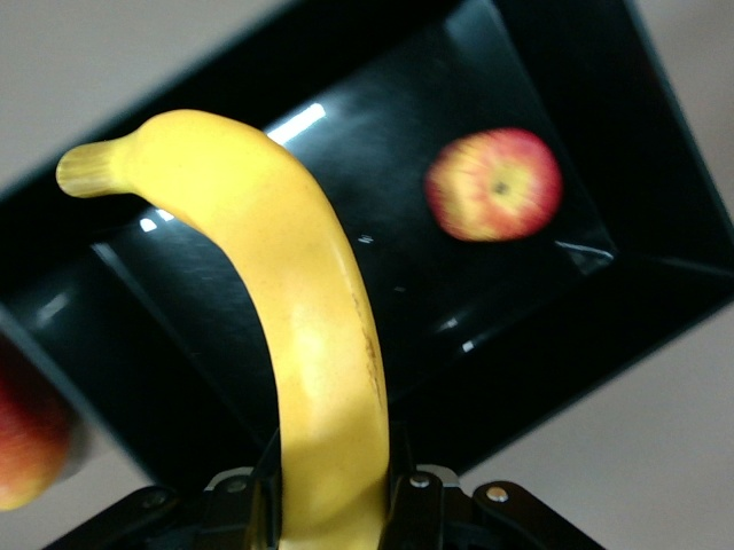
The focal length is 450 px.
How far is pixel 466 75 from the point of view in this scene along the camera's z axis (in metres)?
0.294

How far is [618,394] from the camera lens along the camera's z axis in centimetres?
35.4

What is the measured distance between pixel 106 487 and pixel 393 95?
351 millimetres

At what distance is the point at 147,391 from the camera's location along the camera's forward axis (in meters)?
0.256

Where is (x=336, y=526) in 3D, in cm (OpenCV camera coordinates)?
(-0.9, 6.6, 11.9)

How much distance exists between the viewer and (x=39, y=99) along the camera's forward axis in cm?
27.6

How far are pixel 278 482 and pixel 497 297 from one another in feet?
0.778

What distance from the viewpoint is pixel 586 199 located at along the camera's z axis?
318 mm

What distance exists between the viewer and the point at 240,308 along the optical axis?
0.311 metres

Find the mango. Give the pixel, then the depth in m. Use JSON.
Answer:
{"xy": [23, 435], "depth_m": 0.269}

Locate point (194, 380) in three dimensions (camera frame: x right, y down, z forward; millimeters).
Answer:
(-122, 70, 306)

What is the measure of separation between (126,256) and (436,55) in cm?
24.5

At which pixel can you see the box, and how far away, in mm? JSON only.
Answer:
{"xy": [619, 115], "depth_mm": 251}

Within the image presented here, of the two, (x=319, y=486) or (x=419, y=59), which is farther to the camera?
(x=419, y=59)

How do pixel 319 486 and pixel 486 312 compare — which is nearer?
pixel 319 486

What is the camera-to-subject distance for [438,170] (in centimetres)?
26.5

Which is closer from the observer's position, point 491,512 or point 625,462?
point 491,512

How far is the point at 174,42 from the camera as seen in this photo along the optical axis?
27.7 cm

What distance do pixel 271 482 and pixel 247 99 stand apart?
0.198 metres

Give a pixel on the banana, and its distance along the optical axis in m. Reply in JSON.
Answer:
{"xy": [311, 332], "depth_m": 0.119}
